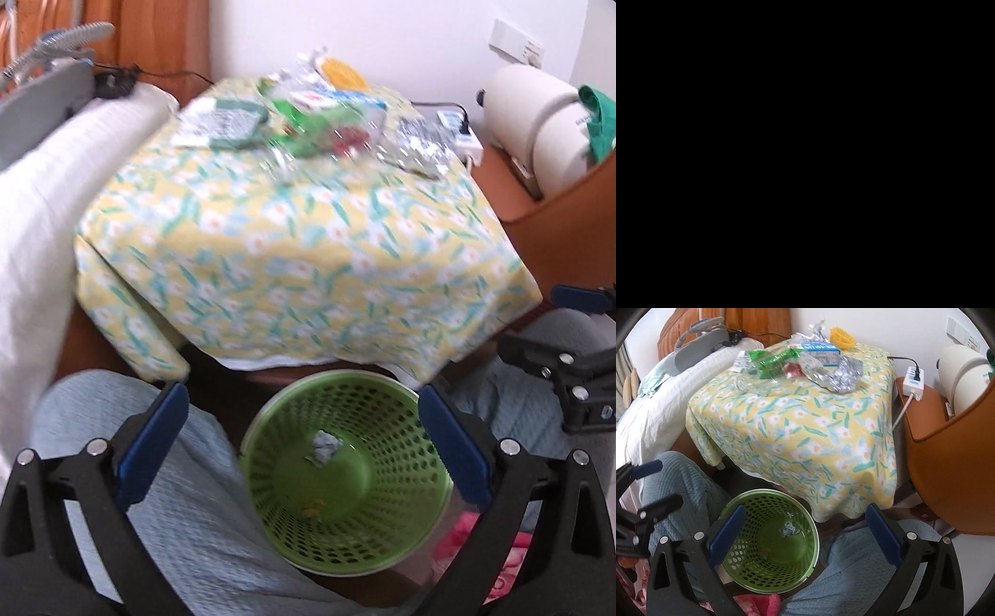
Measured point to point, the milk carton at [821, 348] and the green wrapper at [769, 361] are 4.3 inches apart.
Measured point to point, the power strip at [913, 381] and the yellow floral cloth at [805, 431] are 13.7 inches apart.
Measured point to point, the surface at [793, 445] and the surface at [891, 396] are 8.4 inches apart.
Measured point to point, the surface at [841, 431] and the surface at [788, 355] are 6.4 inches apart.
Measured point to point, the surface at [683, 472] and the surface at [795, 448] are 9.4 inches apart.
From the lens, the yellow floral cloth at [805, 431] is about 6.3 inches away.
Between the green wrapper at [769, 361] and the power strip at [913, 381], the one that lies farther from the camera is the power strip.
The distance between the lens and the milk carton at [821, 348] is 8.7 inches.
